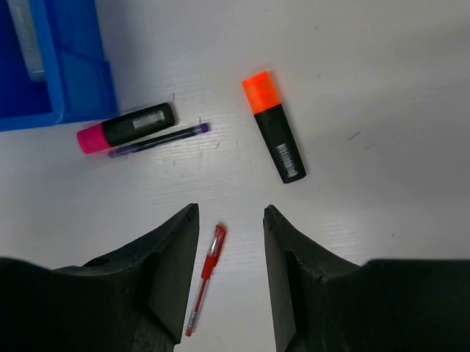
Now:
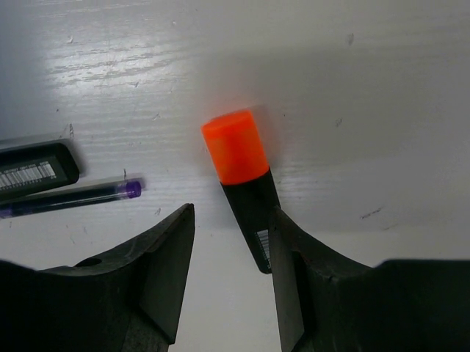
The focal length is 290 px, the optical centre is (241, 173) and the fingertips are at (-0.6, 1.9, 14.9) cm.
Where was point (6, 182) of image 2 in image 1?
[139, 124]
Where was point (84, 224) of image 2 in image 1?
[174, 158]
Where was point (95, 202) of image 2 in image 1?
[183, 137]
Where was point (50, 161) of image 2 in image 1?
[162, 110]
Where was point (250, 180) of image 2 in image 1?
[269, 108]
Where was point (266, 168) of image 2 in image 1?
[278, 102]
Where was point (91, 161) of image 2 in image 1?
[182, 113]
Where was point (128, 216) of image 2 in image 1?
[199, 150]
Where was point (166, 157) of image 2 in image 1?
[223, 107]
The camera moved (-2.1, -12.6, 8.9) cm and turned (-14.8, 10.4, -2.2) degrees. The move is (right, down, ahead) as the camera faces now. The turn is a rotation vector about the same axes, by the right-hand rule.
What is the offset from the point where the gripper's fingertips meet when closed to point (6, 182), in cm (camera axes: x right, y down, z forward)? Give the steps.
Same point in image 1: (139, 124)
Lens distortion: small
With the camera's turn undone = (139, 124) rotated by (14.8, -10.4, 2.2) degrees = (66, 27)
Disparity in y = 27 - 182 = -155 px
Pixels from centre = 27 - 173 = -146 px
Depth = (focal length * move down - pixels from centre * move ahead) / disparity = (290 * (-12.6) - (-146) * 8.9) / (-155) = (-3654 - (-1299.4)) / (-155) = -2354.6 / (-155) = 15.2 cm
Right of the camera: about -12.5 cm
Down from the camera: about 0.5 cm
Offset = (right, down, depth) - fingertips = (-12.5, 0.5, 15.2) - (-0.6, 1.9, 14.9) = (-11.9, -1.4, 0.3) cm
Is that point where the fingertips would close? no
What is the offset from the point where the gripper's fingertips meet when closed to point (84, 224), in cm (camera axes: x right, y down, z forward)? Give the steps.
Same point in image 1: (174, 158)
Lens distortion: small
With the camera's turn undone = (174, 158) rotated by (14.8, -10.4, 2.2) degrees = (112, 72)
Disparity in y = 72 - 224 = -152 px
Pixels from centre = 72 - 173 = -101 px
Depth = (focal length * move down - pixels from centre * move ahead) / disparity = (290 * (-12.6) - (-101) * 8.9) / (-152) = (-3654 - (-898.9)) / (-152) = -2755.1 / (-152) = 18.1 cm
Right of the camera: about -10.0 cm
Down from the camera: about 3.2 cm
Offset = (right, down, depth) - fingertips = (-10.0, 3.2, 18.1) - (-0.6, 1.9, 14.9) = (-9.4, 1.3, 3.2) cm
Is that point where the fingertips would close? no
